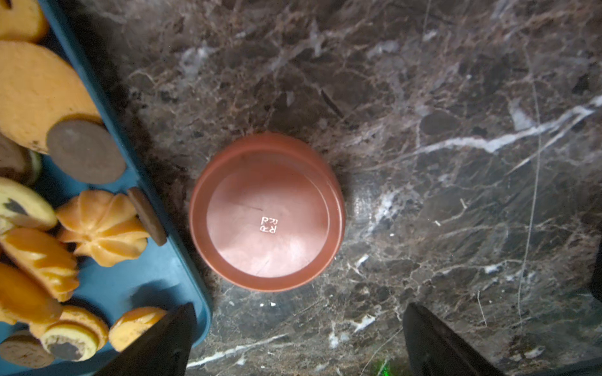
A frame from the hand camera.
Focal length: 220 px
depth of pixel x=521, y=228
Approx. 14.2 cm.

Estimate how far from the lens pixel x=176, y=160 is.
Approx. 11.5 cm.

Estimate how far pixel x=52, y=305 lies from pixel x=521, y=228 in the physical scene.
Approx. 28.1 cm.

